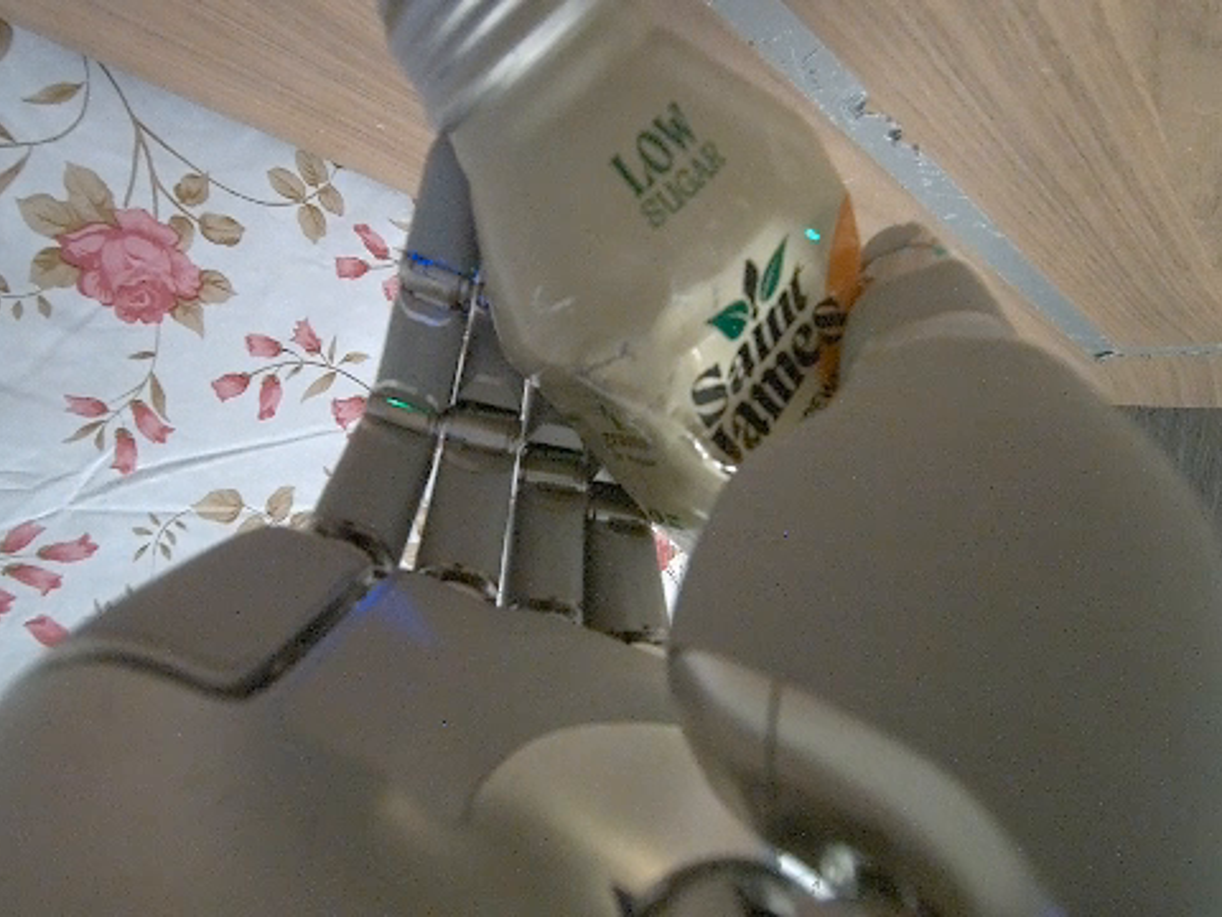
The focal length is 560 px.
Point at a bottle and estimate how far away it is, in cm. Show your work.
Position in the image: (645, 230)
Endpoints: (488, 283), (826, 157)
Apparent size = √((826 - 488)² + (283 - 157)²) = 361 px
True size ≈ 5.7 cm
Distance from the camera = focal length · true size / apparent size = 560 · 5.7 / 361 = 8.8 cm
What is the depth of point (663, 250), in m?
0.088
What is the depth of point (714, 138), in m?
0.086
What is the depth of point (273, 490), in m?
0.351
